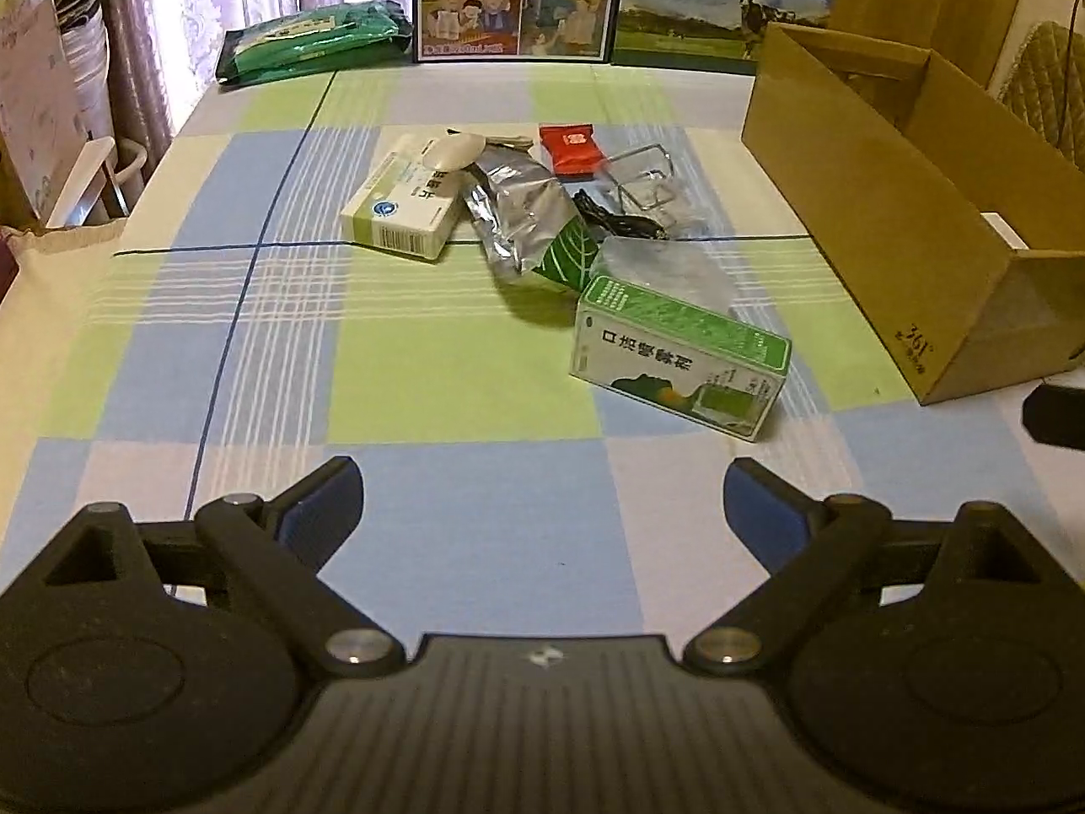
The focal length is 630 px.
How far off is the white medicine box at 403,212 from whoever took this picture? [inches] Digits only.
=> 16.6
How far off is the red packet at 572,149 from whoever took this picture? [inches] Digits only.
=> 20.2
How far off is the silver foil pouch at 525,221 from whoever took this picture? [inches] Digits only.
=> 16.0
How far off is the green pack at 314,40 from whoever took this picture? [inches] Digits only.
=> 23.7
How far off is the open cardboard box at 930,212 from whoever took this picture? [inches] Digits only.
=> 13.2
How far off is the green box at 681,369 from whoever took this picture? [inches] Digits only.
=> 12.7
